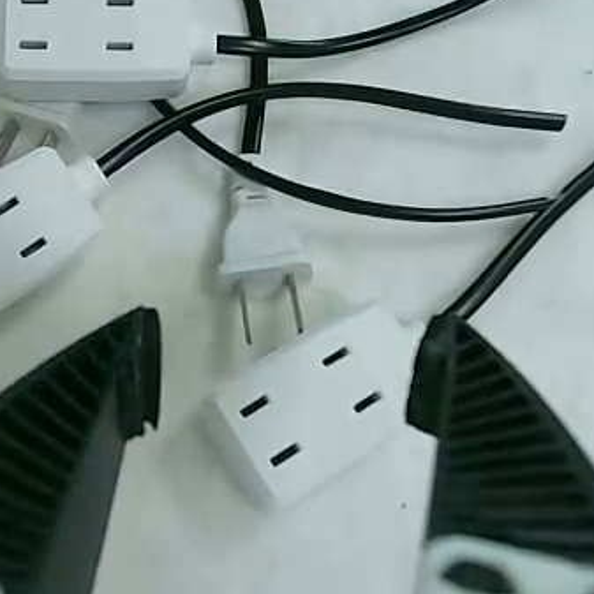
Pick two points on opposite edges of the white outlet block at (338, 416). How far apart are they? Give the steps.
Actual span ~ 2.9 cm
Opposite edges: (293, 342), (364, 458)
Span in the image = sqrt((364 - 293)**2 + (458 - 342)**2) = 136 px
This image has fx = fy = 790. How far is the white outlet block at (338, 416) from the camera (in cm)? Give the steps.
Depth = focal length * actual span / span in the image = 790 * 2.9 / 136 = 16.8 cm
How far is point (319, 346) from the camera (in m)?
0.181
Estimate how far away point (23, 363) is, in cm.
20.6
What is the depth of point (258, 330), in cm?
20.3
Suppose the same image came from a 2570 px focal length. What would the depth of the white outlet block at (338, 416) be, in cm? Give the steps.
Depth = focal length * actual span / span in the image = 2570 * 2.9 / 136 = 54.8 cm
